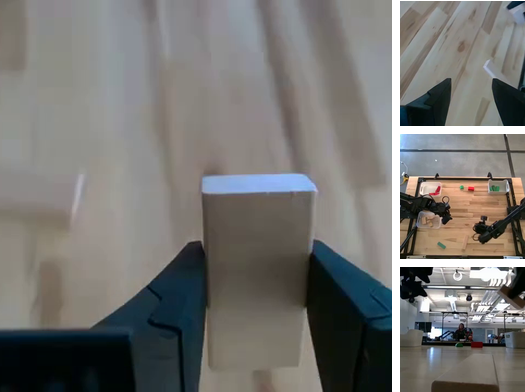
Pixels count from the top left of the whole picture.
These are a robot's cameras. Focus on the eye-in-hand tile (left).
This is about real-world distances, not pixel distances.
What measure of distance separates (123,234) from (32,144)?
0.082 m

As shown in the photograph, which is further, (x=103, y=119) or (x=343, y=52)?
(x=343, y=52)

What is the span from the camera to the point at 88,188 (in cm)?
22.9

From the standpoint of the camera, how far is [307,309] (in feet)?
0.304

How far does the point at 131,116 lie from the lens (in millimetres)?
251

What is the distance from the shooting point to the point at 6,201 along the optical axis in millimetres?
212

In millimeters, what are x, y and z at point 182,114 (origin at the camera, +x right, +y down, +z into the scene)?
(-10, -60, 260)

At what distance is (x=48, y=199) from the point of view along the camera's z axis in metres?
0.215

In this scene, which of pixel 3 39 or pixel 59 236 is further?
pixel 3 39

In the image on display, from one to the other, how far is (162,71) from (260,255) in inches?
8.31

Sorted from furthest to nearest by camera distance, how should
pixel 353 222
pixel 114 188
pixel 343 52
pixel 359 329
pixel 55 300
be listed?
pixel 343 52 > pixel 353 222 > pixel 114 188 > pixel 55 300 > pixel 359 329

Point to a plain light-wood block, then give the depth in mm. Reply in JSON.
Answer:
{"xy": [257, 218], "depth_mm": 89}

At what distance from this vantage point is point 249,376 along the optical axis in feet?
0.704

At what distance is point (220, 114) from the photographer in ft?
0.876

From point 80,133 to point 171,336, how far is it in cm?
20.2

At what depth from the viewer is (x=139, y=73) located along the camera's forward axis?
0.862ft

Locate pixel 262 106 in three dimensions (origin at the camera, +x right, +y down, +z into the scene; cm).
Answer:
(5.2, -7.1, 27.8)
